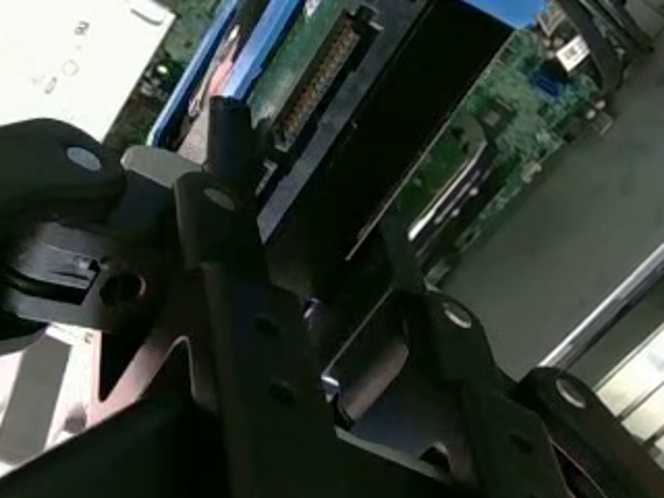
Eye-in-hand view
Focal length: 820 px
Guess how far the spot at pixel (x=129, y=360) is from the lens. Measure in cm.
10.8 centimeters
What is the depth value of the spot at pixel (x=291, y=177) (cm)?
13.8 centimeters
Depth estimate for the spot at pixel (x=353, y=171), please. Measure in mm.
136 millimeters
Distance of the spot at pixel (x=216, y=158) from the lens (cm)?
13.1 centimeters
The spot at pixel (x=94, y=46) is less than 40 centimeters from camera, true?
Yes
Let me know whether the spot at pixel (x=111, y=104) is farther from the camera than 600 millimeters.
No
